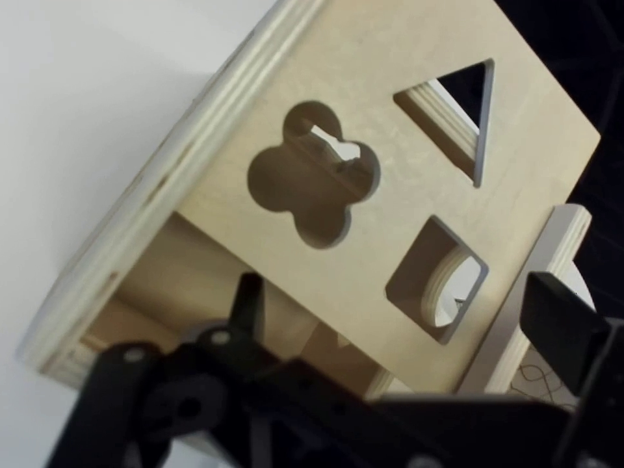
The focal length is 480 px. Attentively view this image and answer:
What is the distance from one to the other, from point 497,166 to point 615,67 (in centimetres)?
155.9

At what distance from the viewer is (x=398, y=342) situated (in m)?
0.161

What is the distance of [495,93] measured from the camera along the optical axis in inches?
6.55

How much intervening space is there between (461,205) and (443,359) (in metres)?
0.054

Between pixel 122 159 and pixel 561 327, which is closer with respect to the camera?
pixel 561 327

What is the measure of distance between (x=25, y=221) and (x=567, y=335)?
224 millimetres

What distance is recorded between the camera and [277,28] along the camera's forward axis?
0.130 m

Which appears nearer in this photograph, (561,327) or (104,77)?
(561,327)

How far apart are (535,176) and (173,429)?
15.0 centimetres

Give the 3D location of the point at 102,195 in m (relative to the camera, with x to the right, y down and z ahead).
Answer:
(-0.104, -0.019, 0.234)

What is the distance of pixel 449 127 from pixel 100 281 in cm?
12.1

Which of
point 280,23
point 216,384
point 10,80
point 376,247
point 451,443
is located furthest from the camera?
point 10,80

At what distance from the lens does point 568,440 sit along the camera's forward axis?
0.249 feet

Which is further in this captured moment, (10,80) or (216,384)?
(10,80)

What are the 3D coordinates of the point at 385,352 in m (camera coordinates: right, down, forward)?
(0.024, 0.039, 0.159)

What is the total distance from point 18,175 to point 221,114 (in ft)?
0.476

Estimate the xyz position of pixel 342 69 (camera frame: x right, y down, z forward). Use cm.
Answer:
(0.9, -4.9, 14.1)

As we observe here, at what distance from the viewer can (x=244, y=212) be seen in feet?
0.446

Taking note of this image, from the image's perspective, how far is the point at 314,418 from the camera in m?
0.082

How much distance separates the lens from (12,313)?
0.219m

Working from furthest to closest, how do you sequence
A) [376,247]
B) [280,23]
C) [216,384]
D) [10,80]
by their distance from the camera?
[10,80], [376,247], [280,23], [216,384]

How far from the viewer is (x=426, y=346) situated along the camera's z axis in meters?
0.166

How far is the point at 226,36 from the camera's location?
0.843 ft
